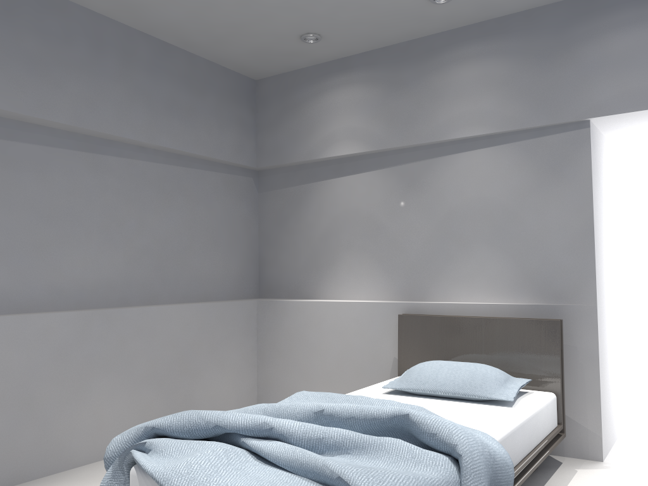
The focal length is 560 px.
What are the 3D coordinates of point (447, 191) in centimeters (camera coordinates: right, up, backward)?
(85, 35, -384)

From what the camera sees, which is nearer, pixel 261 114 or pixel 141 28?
pixel 141 28

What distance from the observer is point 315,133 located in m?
4.40

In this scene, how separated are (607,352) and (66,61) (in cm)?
374

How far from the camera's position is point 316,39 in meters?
3.94

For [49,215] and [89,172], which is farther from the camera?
[89,172]

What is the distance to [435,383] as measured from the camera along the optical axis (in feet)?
9.96

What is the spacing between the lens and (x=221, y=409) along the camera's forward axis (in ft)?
13.5

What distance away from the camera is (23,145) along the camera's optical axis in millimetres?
3220

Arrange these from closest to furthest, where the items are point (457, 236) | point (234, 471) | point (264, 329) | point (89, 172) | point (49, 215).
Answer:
point (234, 471)
point (49, 215)
point (89, 172)
point (457, 236)
point (264, 329)

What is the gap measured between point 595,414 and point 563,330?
51cm

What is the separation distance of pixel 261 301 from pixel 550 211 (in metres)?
2.22

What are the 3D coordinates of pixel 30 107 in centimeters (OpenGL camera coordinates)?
(-164, 76, -312)

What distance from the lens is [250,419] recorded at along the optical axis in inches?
80.3

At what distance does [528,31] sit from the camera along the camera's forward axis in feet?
11.6

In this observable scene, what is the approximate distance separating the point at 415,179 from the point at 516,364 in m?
1.43

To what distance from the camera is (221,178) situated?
177 inches

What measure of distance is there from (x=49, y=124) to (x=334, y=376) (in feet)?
8.21

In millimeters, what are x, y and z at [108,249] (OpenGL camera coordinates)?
(-1399, -43, -3642)

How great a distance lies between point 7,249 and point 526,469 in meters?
2.94

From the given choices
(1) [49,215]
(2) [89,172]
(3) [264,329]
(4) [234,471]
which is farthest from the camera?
(3) [264,329]

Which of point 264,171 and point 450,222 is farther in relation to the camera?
point 264,171

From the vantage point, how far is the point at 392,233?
4.08m
